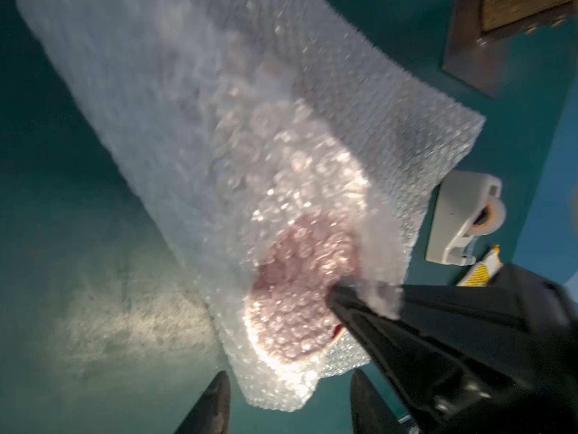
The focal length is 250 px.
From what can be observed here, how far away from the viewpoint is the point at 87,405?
0.160m

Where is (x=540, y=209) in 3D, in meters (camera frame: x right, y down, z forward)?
(0.556, -0.016, 0.535)

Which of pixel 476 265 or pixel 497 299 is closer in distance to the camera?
pixel 497 299

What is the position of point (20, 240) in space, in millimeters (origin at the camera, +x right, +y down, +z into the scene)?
(-137, 11, 127)

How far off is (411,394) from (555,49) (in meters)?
0.604

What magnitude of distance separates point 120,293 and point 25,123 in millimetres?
97

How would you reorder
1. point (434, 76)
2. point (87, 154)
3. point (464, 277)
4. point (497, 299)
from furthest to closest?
point (464, 277), point (434, 76), point (87, 154), point (497, 299)

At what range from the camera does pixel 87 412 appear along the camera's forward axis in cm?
16.1

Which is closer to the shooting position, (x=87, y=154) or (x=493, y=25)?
(x=87, y=154)

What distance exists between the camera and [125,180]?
0.144 meters

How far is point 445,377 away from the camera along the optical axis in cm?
10.2

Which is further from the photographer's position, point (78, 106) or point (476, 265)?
point (476, 265)

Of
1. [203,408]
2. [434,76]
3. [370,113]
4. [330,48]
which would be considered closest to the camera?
[203,408]

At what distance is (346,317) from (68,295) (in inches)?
6.21

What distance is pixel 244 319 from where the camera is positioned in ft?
0.401

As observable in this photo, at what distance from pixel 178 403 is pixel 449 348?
0.201 m

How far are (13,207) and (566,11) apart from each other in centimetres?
45.7

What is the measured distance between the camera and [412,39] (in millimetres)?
234

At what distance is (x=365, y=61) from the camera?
0.211m

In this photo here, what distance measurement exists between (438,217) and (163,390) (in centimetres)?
34.6

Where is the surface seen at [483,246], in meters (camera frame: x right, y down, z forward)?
(0.351, 0.050, 0.438)

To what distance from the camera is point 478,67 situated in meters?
0.300

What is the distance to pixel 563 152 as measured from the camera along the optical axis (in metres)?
0.517
